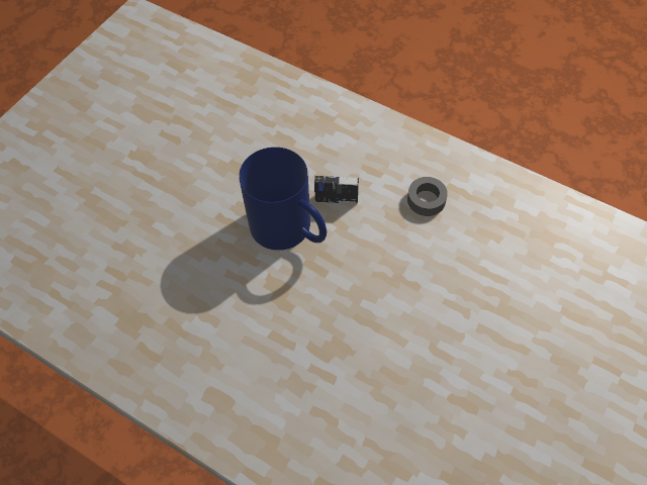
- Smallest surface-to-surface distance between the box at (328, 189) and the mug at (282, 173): 2 cm
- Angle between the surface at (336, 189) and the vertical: 1 deg
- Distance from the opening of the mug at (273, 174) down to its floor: 11 cm
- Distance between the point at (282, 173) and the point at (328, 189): 7 cm
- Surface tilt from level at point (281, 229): 90 deg
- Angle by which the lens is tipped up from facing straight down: 31 deg
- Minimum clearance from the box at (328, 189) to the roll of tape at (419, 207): 7 cm
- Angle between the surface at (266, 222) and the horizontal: 90 deg
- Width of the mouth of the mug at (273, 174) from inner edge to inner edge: 8 cm
